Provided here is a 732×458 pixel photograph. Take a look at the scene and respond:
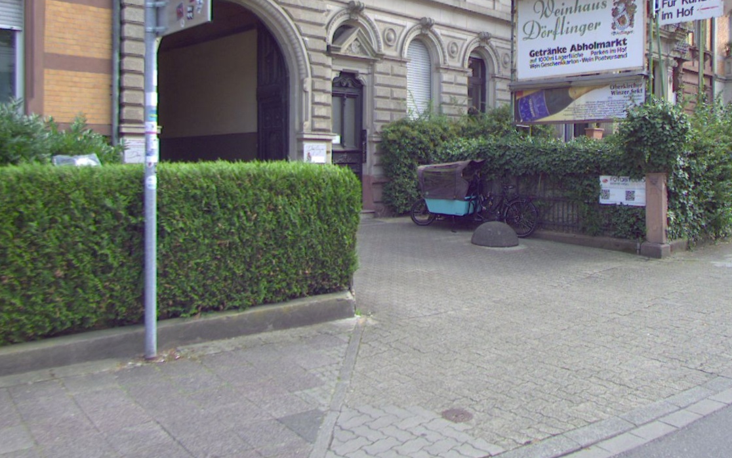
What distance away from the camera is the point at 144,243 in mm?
4806

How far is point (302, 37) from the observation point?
12.3 m

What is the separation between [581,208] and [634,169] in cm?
121

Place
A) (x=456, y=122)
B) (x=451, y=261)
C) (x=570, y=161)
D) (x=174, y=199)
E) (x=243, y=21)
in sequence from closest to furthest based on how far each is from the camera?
1. (x=174, y=199)
2. (x=451, y=261)
3. (x=570, y=161)
4. (x=243, y=21)
5. (x=456, y=122)

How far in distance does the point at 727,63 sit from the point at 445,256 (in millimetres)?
24227

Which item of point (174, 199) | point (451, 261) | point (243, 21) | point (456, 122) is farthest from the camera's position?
point (456, 122)

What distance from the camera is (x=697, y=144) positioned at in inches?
412

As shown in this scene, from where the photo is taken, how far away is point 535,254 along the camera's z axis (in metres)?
9.70

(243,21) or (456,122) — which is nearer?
(243,21)

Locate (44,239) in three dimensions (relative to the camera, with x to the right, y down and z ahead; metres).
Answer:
(-2.09, 0.05, 4.35)

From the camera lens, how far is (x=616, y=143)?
34.2 feet

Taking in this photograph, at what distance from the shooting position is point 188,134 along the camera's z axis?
653 inches

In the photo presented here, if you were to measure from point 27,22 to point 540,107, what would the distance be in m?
8.39

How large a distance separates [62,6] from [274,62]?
4.41 metres

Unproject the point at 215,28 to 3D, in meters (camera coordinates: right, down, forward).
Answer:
(-3.49, -4.46, 14.88)

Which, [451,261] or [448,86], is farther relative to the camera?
[448,86]

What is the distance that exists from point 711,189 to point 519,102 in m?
3.61

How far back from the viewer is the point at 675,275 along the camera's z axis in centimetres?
845

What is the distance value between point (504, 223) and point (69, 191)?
750 centimetres

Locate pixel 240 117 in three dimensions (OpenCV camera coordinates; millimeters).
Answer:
(-2847, -2435, 14733)

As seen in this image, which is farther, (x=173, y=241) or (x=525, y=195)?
(x=525, y=195)

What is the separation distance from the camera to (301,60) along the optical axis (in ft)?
40.6

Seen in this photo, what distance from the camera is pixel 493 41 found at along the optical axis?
16401mm
